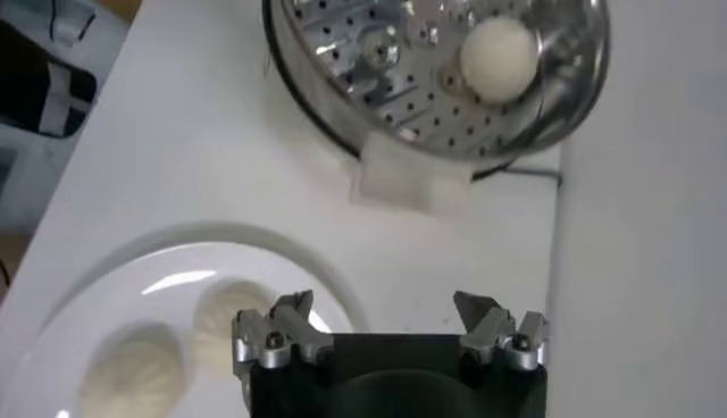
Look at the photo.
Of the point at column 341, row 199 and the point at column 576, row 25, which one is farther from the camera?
The point at column 341, row 199

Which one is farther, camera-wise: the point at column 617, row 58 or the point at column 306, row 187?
The point at column 617, row 58

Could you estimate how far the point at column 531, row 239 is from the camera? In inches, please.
Around 20.8 inches

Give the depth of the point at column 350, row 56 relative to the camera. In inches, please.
Around 12.9 inches

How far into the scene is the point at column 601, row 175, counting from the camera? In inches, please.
Around 19.6 inches

